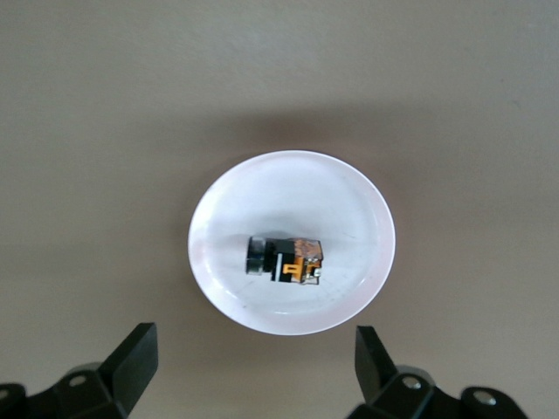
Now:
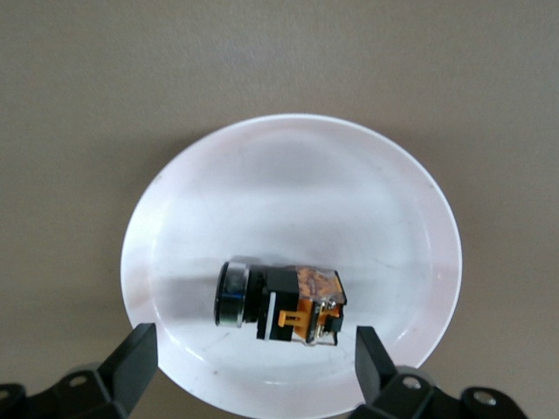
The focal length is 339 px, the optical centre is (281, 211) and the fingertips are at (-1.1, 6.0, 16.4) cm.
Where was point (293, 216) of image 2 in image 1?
[291, 207]
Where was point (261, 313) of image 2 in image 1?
[273, 266]
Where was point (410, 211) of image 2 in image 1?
[365, 204]
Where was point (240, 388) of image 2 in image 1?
[261, 316]
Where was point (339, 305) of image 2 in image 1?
[319, 260]
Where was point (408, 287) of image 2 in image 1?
[365, 251]
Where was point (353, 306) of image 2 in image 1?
[331, 263]
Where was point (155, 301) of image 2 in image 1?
[207, 261]
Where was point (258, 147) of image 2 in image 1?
[270, 166]
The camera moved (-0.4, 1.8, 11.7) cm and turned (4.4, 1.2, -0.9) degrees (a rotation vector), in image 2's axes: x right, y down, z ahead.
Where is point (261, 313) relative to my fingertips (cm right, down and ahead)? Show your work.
Match in image 1: (273, 266)
Lens distortion: small
Without the rotation = (273, 266) rotated by (-4.4, -1.2, 0.9) degrees = (265, 293)
Disparity in y = 293 - 313 = -20 px
Pixels from centre = 293 - 211 = 82 px
Depth = (focal length · move down - pixels from centre · move ahead) / disparity = (339 · 1.8 - 82 · 11.7) / (-20) = (610.2 - 959.4) / (-20) = -349.2 / (-20) = 17.5 cm
Right of the camera = (x - centre x) · depth / focal length = (261 - 281) · 17.5 / 339 = -1.0 cm
Down from the camera = (y - centre y) · depth / focal length = (313 - 211) · 17.5 / 339 = 5.3 cm
From the fingertips = (right, down, depth) - fingertips = (-1.0, 5.3, 17.5) - (-1.1, 6.0, 16.4) = (0.1, -0.7, 1.1) cm
Would closing now pinch that exact spot? maybe
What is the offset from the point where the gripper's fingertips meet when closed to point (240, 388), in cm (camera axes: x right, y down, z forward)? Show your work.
Match in image 1: (261, 316)
Lens distortion: small
Without the rotation = (261, 316) rotated by (-4.4, -1.2, 0.9) degrees = (251, 345)
Disparity in y = 345 - 388 = -43 px
Pixels from centre = 345 - 211 = 134 px
Depth = (focal length · move down - pixels from centre · move ahead) / disparity = (339 · 1.8 - 134 · 11.7) / (-43) = (610.2 - 1567.8) / (-43) = -957.6 / (-43) = 22.3 cm
Right of the camera ≈ -2.7 cm
Down from the camera ≈ 11.8 cm
From the fingertips = (right, down, depth) - fingertips = (-2.7, 11.8, 22.3) - (-1.1, 6.0, 16.4) = (-1.6, 5.8, 5.9) cm
Would closing now pinch that exact spot? no
